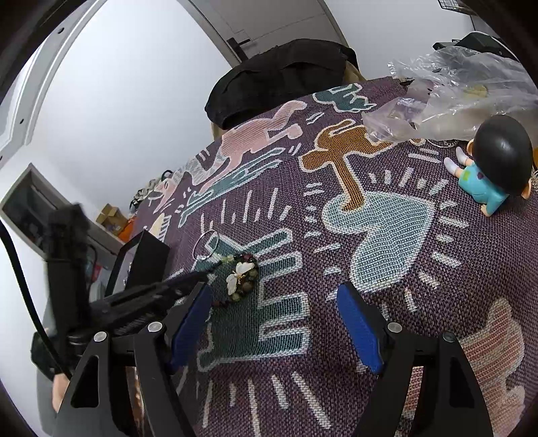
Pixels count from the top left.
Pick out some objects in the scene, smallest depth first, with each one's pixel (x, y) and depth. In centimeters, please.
- black fabric bag: [264, 81], 50.6 cm
- cardboard box: [110, 217], 197.7 cm

